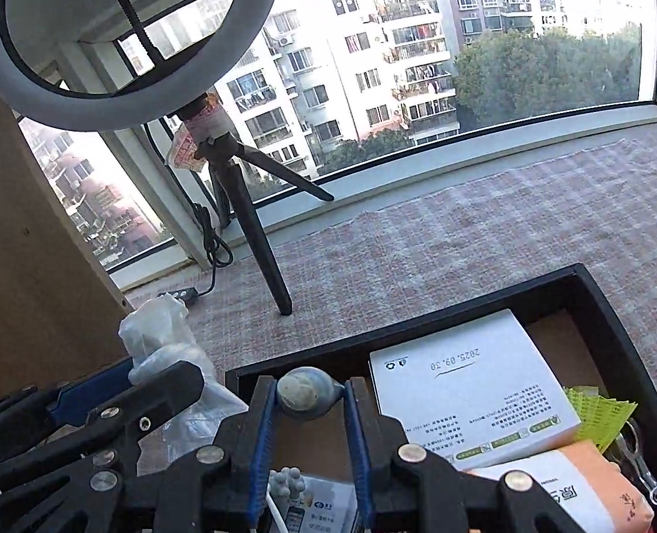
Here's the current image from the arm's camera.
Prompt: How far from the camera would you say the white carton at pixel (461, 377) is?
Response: 22.2 cm.

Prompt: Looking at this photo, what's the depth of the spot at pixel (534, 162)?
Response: 41.9 cm.

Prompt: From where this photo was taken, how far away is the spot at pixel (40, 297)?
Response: 31.7 cm.

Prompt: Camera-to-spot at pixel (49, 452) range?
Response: 6.8 cm.

